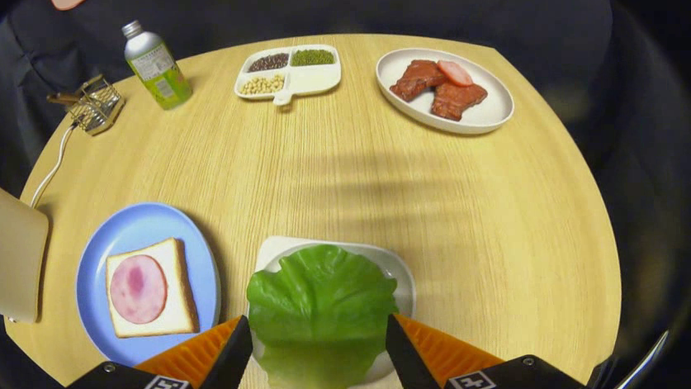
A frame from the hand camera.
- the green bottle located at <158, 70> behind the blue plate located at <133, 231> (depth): 5.3 centimetres
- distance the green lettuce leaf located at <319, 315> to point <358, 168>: 18.7 centimetres
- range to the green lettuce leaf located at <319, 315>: 14.6 centimetres
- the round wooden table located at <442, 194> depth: 27.3 centimetres
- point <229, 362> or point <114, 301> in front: point <229, 362>
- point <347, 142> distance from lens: 31.1 centimetres
